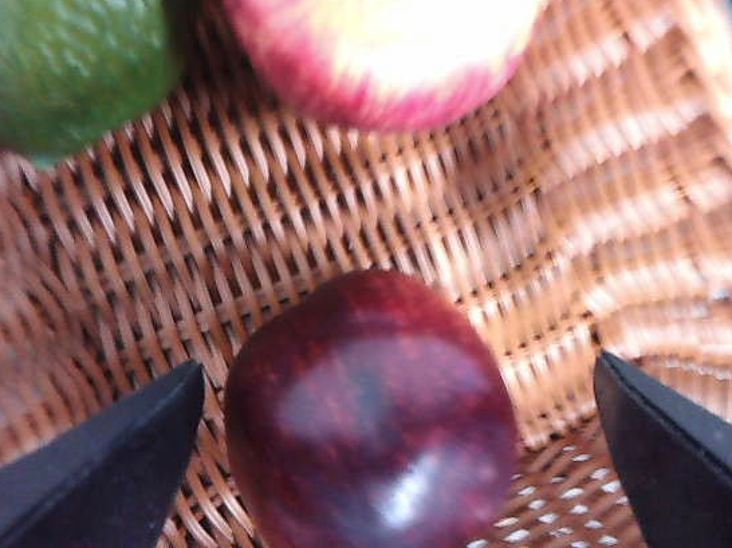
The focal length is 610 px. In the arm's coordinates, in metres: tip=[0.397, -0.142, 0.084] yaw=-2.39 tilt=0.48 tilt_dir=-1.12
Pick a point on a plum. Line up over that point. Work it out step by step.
Plum: at (373, 413)
Where the gripper would land: (406, 373)
Offset right in the picture: about -0.008 m
Offset up in the picture: about -0.005 m
Picture right, in the arm's axes = (cos(yaw), sin(yaw)) = (cos(-2.39), sin(-2.39)) = (-0.731, -0.683)
Picture up, in the arm's axes = (-sin(yaw), cos(yaw)) = (0.683, -0.731)
Move = offset right * picture right + offset up * picture up = -0.008 * (-0.731, -0.683) + (-0.005) * (0.683, -0.731) = (0.002, 0.009) m
New position = tip + move = (0.397, -0.142) + (0.002, 0.009) = (0.399, -0.133) m
Distance to move = sqrt(0.002^2 + 0.009^2) = 0.009 m
Lined up before moving (within 0.02 m)? 0.009 < 0.02, so yes
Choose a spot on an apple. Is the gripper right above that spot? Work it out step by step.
Apple: at (386, 7)
Where the gripper would land: (406, 373)
Offset right in the picture: about -0.007 m
Offset up in the picture: about 0.068 m
Picture right, in the arm's axes = (cos(yaw), sin(yaw)) = (cos(-2.39), sin(-2.39)) = (-0.731, -0.683)
Picture up, in the arm's axes = (-sin(yaw), cos(yaw)) = (0.683, -0.731)
Move = offset right * picture right + offset up * picture up = -0.007 * (-0.731, -0.683) + 0.068 * (0.683, -0.731) = (0.052, -0.045) m
New position = tip + move = (0.397, -0.142) + (0.052, -0.045) = (0.449, -0.187) m
Distance to move = sqrt(0.052^2 + (-0.045)^2) = 0.069 m
Lined up (within 0.02 m)? 0.069 >= 0.02, so no
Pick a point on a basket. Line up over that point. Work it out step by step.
Basket: at (633, 241)
Where the gripper would land: (406, 373)
Offset right in the picture: about 0.066 m
Offset up in the picture: about 0.029 m
Picture right, in the arm's axes = (cos(yaw), sin(yaw)) = (cos(-2.39), sin(-2.39)) = (-0.731, -0.683)
Picture up, in the arm's axes = (-sin(yaw), cos(yaw)) = (0.683, -0.731)
Move = offset right * picture right + offset up * picture up = 0.066 * (-0.731, -0.683) + 0.029 * (0.683, -0.731) = (-0.028, -0.066) m
New position = tip + move = (0.397, -0.142) + (-0.028, -0.066) = (0.369, -0.208) m
Distance to move = sqrt((-0.028)^2 + (-0.066)^2) = 0.072 m
Lined up before moving (within 0.02 m)? 0.072 >= 0.02, so no
